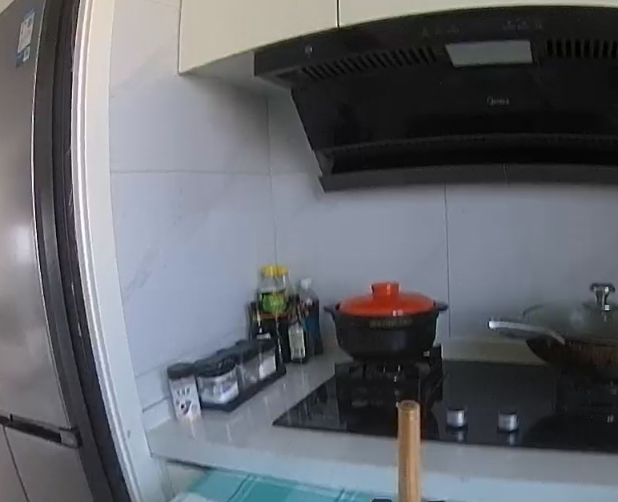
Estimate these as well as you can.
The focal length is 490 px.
Q1. Which is more close to camera, the point at (516, 39) or the point at (250, 296)? Answer in a sentence.
A1. Depth-wise, of the point at (516, 39) and the point at (250, 296), the nearer is the point at (516, 39).

Q2. Give me the depth of the point at (515, 159). Answer in a sentence.
A2. From the viewpoint of this photo, the point at (515, 159) is 1005 millimeters away.

Q3. How much distance separates the camera from the point at (597, 62)? Answer in a sentence.
A3. The range from the camera to the point at (597, 62) is 798 millimeters.

Q4. Length of the straight line joining the point at (158, 315) and the point at (123, 340)? Answer in a sentence.
A4. Taking depth into account, the point at (158, 315) and the point at (123, 340) are 110 millimeters apart.

Q5. The point at (123, 340) — depth? Answer in a sentence.
A5. Seen from the camera, the point at (123, 340) lies at a depth of 876 millimeters.

Q6. Estimate the distance from the camera to the point at (158, 315). Answer in a sentence.
A6. The point at (158, 315) has a depth from the camera of 972 millimeters.

Q7. what is distance of the point at (238, 439) to the camera
Answer in a sentence.
A7. By my estimate, the point at (238, 439) is 817 millimeters from the camera.

